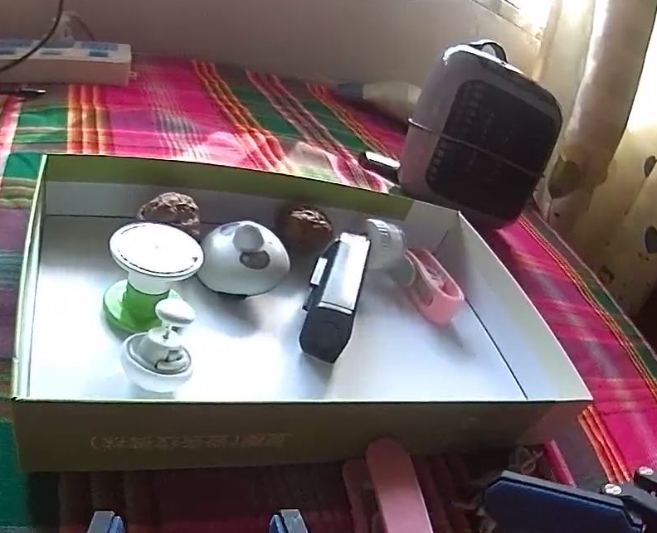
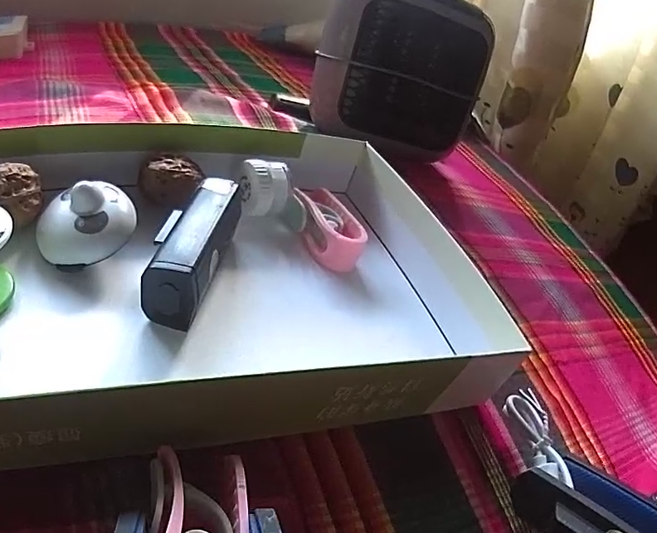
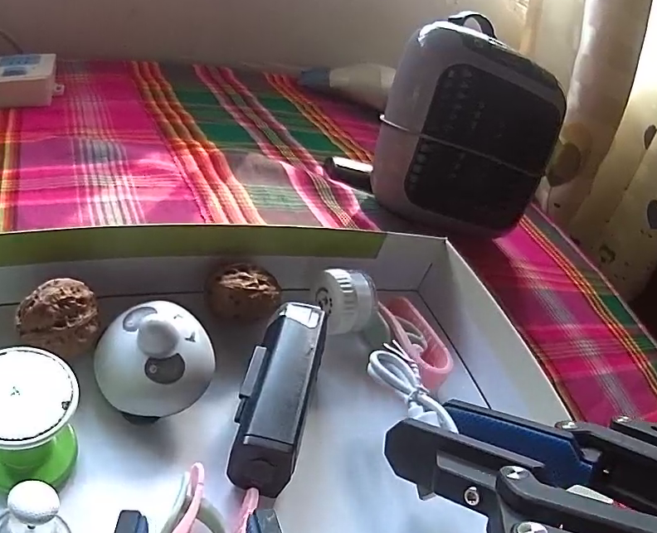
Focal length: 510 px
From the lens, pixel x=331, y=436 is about 0.178 metres away.
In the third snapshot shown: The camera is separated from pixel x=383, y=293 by 0.258 metres.
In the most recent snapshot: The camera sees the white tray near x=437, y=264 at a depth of 0.257 metres.
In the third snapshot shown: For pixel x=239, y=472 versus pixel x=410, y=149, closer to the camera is pixel x=239, y=472.
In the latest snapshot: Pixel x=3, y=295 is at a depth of 0.166 metres.
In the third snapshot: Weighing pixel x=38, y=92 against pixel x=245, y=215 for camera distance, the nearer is pixel x=245, y=215.
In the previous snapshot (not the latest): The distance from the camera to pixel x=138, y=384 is 0.109 metres.
